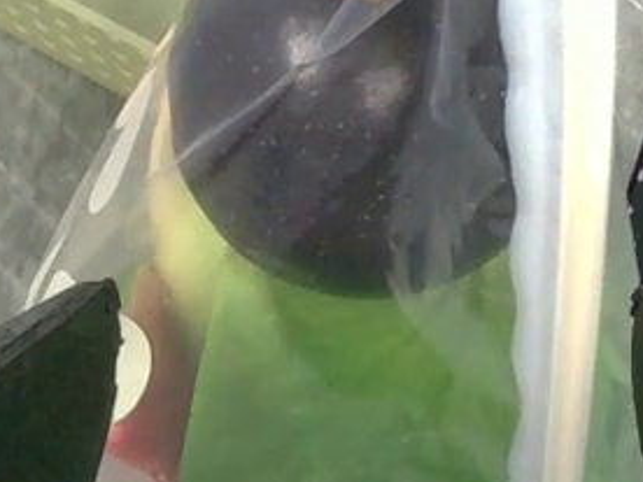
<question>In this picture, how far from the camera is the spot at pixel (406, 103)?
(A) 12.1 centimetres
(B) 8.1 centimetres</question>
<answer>A</answer>
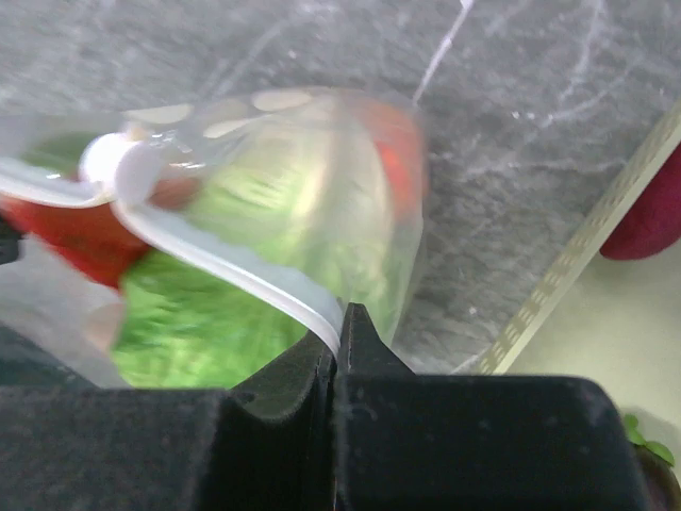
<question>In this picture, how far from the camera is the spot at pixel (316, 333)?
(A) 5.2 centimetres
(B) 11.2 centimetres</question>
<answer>B</answer>
